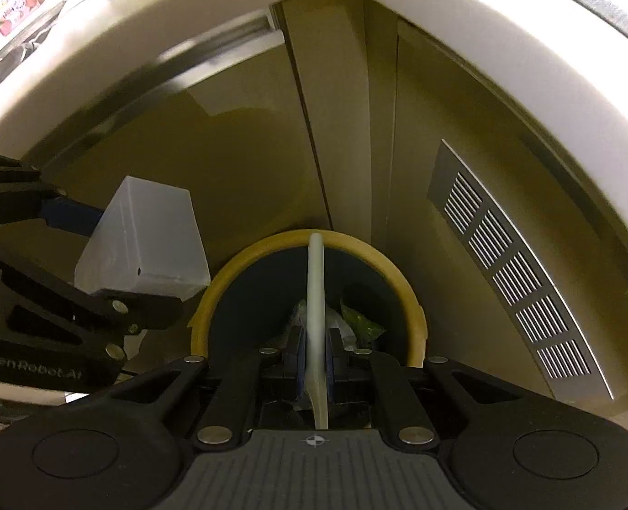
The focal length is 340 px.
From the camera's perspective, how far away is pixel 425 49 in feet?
0.64

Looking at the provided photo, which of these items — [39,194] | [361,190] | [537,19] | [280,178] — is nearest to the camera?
[537,19]

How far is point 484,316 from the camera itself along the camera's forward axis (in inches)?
12.12

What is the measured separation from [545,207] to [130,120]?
30.1 cm

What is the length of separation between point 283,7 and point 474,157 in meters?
0.18

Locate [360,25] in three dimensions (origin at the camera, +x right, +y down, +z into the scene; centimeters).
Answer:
(3.9, -19.8, 24.6)

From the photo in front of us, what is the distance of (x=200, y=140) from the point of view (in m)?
0.28

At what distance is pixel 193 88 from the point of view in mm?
236

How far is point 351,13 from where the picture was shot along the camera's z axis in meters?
0.23

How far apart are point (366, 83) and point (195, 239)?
234 mm

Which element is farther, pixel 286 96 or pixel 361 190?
pixel 361 190

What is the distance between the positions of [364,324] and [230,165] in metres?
0.30

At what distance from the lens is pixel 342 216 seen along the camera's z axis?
1.609 ft

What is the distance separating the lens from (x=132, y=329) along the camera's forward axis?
0.434 ft

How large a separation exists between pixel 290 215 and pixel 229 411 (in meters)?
0.38

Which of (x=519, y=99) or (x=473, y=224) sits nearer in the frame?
(x=519, y=99)

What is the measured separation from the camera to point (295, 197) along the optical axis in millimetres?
412

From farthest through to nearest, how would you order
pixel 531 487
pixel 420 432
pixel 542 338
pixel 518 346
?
1. pixel 518 346
2. pixel 542 338
3. pixel 420 432
4. pixel 531 487

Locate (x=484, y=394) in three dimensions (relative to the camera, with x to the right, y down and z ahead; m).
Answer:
(0.043, 0.036, 0.074)

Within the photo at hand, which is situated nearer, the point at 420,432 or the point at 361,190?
the point at 420,432

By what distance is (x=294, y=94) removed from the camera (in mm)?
286

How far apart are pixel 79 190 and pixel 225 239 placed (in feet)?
0.66

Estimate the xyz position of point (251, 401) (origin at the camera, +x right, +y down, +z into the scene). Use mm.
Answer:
(-14, 33, 71)
